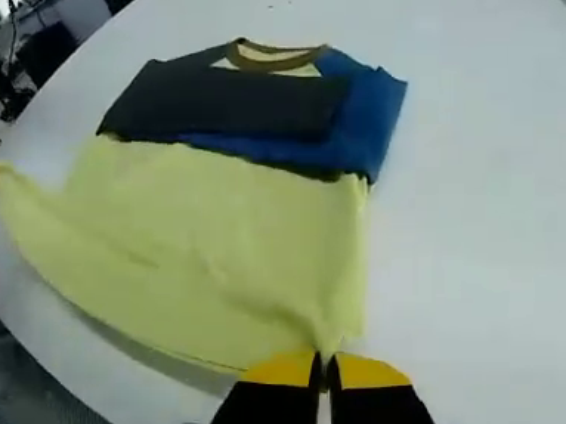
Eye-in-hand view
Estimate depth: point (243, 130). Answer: 29.3 cm
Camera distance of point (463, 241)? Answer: 21.5 cm
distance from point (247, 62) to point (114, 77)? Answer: 24.4 cm
